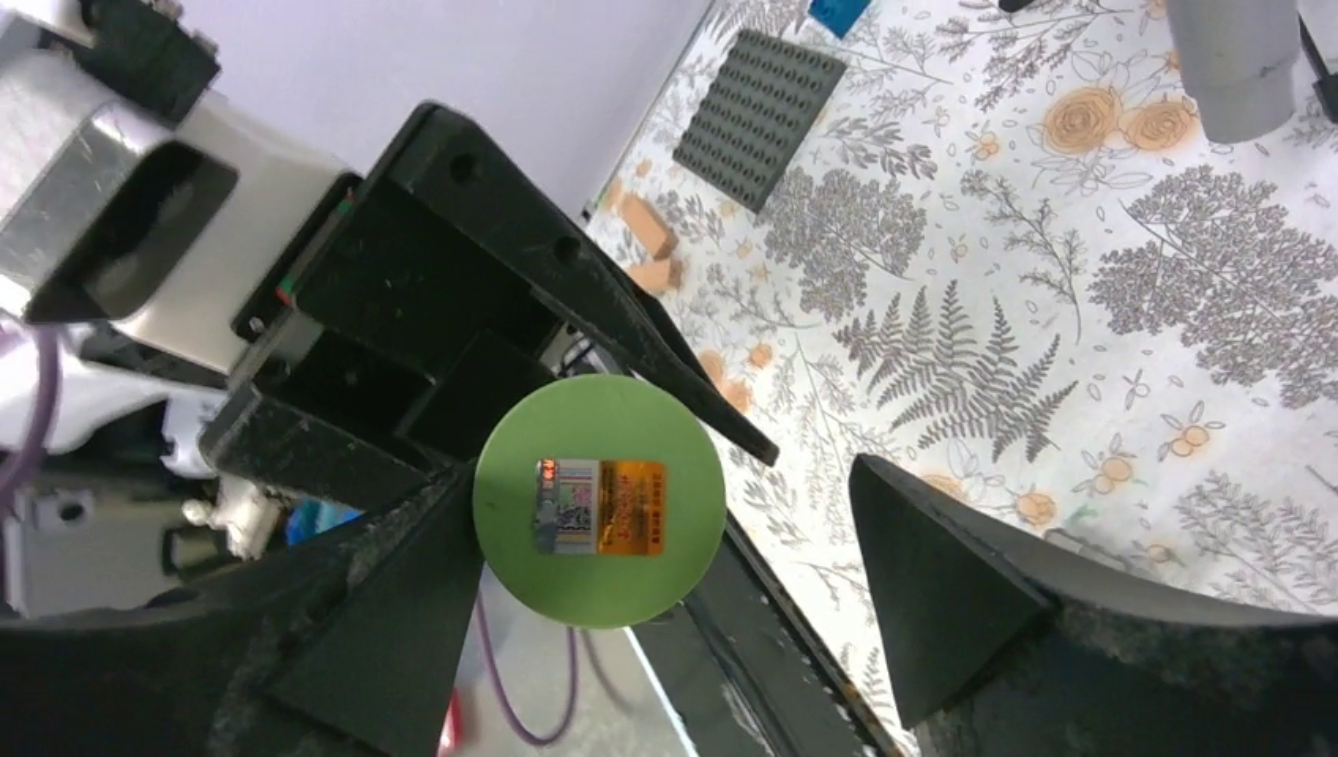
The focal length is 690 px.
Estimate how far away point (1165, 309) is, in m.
0.34
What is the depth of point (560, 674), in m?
0.61
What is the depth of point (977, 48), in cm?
43.9
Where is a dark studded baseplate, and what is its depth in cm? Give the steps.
Pixel: (773, 85)
Opposite edges: (713, 184), (795, 44)
Size in pixels = √((795 - 713)² + (184 - 44)²) = 162 px
True size ≈ 12.6 cm
Distance = focal length · true size / size in pixels = 690 · 12.6 / 162 = 53.7 cm
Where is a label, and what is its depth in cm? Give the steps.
Pixel: (597, 495)
Opposite edges: (535, 506), (663, 508)
Size in pixels = √((663 - 535)² + (508 - 506)²) = 128 px
True size ≈ 2.4 cm
Distance = focal length · true size / size in pixels = 690 · 2.4 / 128 = 12.9 cm
